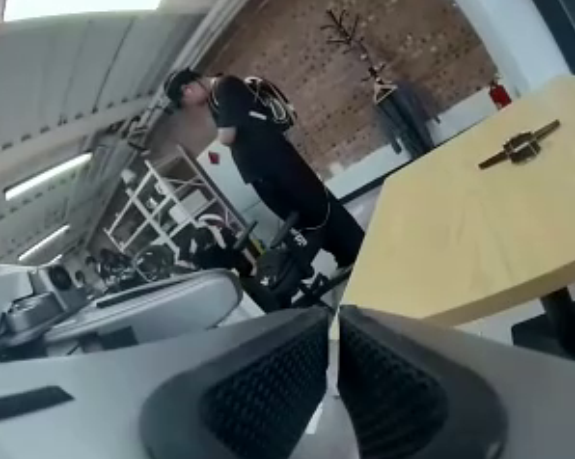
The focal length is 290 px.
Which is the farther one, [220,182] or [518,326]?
[220,182]

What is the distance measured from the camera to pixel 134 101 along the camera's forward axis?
373.6cm

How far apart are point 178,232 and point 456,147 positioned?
4.251m

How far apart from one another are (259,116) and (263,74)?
5.718 ft

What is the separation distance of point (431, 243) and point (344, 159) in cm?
288.5

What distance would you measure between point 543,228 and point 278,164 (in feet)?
4.908

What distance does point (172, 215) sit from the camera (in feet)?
13.652

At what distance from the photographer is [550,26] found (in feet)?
2.941

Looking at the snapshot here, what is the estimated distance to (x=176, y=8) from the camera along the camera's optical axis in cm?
238.5

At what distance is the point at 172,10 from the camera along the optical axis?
238.6cm

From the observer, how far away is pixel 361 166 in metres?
3.150

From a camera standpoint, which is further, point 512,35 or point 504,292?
point 512,35

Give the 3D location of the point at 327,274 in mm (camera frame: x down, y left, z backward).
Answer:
(360, -303, -2311)

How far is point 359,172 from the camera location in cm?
320.6

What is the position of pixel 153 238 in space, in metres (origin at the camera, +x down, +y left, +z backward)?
(0.206, 2.332, -5.058)

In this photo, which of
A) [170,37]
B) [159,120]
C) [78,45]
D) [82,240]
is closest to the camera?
[78,45]

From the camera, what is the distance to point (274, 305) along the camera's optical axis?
1543mm

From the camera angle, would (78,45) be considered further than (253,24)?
No

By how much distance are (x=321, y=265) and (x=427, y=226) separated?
2007 millimetres

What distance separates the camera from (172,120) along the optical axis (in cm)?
398.1

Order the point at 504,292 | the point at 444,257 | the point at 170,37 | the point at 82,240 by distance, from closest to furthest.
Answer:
the point at 504,292
the point at 444,257
the point at 170,37
the point at 82,240

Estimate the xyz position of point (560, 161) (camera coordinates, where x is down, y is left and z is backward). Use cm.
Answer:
(-8.6, -42.4, -33.0)

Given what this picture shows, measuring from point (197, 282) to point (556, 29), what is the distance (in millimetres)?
1903
